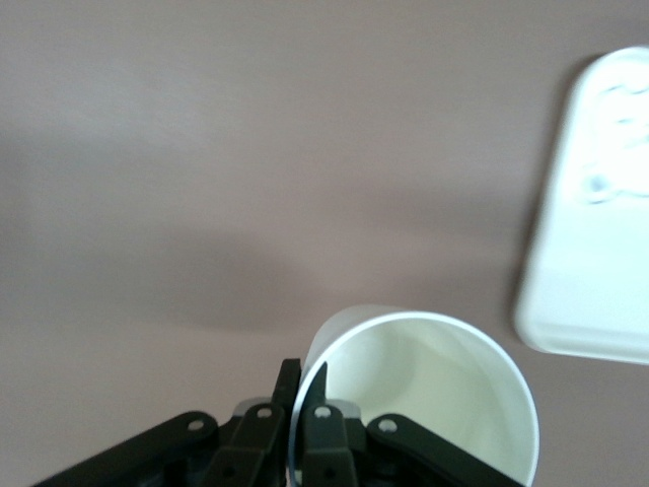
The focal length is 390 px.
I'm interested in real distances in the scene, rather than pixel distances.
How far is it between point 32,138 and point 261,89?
166 mm

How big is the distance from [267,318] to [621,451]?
0.33m

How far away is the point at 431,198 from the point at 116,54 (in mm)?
242

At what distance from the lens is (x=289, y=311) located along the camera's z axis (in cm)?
30.7

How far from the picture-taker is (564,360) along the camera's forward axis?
31.9cm

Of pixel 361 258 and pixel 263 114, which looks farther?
pixel 361 258

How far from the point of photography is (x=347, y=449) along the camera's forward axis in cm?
9.4

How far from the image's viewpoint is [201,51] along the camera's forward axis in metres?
0.27

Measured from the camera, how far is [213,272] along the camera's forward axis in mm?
299

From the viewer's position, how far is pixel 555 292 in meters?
0.30

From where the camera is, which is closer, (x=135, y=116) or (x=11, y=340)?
(x=135, y=116)

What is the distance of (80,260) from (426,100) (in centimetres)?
28.1

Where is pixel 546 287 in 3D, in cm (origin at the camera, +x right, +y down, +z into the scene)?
(16.9, 3.1, 30.2)

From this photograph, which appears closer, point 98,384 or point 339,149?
point 339,149

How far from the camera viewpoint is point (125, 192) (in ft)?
0.94

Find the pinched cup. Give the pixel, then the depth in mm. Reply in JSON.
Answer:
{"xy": [426, 397], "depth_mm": 191}

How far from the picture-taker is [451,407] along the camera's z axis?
179 mm

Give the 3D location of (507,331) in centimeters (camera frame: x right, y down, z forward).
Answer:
(14.4, 6.7, 31.3)
